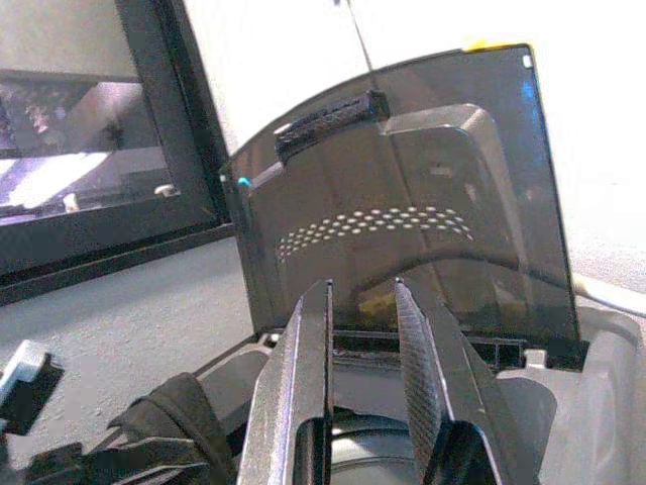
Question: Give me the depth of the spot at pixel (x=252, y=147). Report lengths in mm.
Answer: The camera is 561 millimeters from the spot at pixel (x=252, y=147).

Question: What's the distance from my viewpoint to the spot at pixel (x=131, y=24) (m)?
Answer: That's 0.830 meters.

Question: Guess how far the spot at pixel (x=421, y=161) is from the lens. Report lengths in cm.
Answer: 40.0 centimeters, roughly.

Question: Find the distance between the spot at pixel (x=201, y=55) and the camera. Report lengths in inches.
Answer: I'd say 36.1 inches.

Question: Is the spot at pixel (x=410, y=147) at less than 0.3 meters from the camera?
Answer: no

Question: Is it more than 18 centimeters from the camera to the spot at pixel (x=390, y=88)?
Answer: yes

